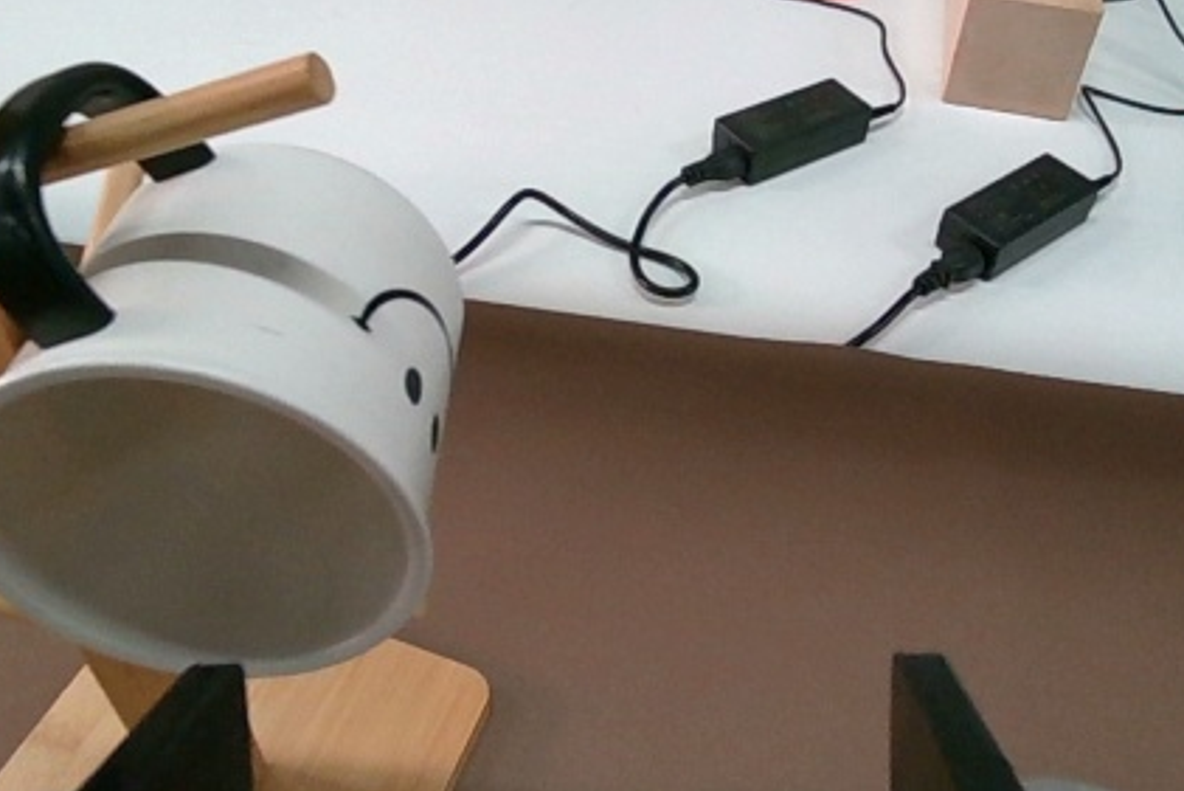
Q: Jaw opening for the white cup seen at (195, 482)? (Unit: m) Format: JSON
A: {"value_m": 0.08}
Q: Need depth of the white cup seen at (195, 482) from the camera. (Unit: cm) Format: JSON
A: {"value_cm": 24}
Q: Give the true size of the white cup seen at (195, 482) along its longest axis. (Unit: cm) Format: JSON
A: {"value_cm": 12}
